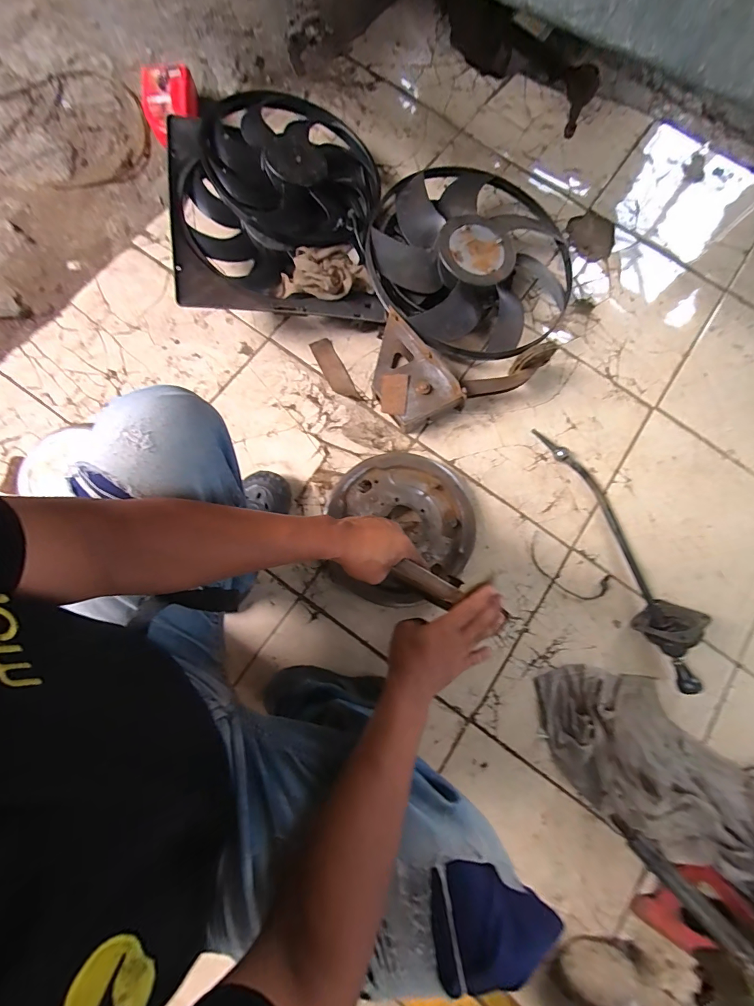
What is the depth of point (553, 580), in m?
0.810
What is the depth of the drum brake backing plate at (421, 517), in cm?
79.1
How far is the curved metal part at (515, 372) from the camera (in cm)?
80.0
